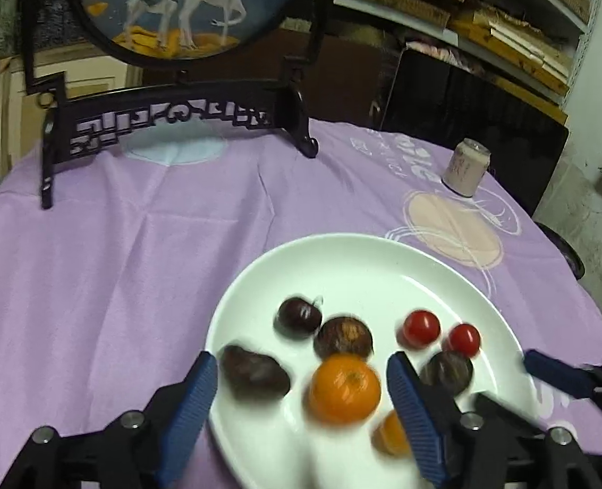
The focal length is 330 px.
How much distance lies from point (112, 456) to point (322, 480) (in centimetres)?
14.3

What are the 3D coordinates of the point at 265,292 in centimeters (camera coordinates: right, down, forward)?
(-2.5, 3.4, 23.4)

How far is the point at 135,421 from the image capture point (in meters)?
0.070

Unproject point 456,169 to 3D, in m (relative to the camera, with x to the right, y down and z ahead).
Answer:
(0.261, -0.131, 0.500)

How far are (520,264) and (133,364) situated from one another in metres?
0.472

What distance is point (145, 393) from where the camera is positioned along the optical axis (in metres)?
0.175

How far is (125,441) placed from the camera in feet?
0.205

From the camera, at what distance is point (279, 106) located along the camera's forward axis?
483mm

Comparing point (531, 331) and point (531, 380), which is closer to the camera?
point (531, 380)

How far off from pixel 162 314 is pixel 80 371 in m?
0.077

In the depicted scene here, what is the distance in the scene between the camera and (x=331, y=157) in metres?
0.488

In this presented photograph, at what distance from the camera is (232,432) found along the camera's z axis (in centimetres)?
14.8

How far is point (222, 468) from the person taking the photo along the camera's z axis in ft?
0.489

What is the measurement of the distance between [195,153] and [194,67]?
12.1cm

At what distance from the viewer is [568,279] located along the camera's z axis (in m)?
0.386

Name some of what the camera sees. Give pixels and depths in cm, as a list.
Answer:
- can (466, 168): 48.3 cm
- black stand (178, 115): 39.8 cm
- white plate (354, 264): 28.3 cm

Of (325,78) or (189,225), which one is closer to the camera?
(189,225)

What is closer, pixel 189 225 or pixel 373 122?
pixel 189 225
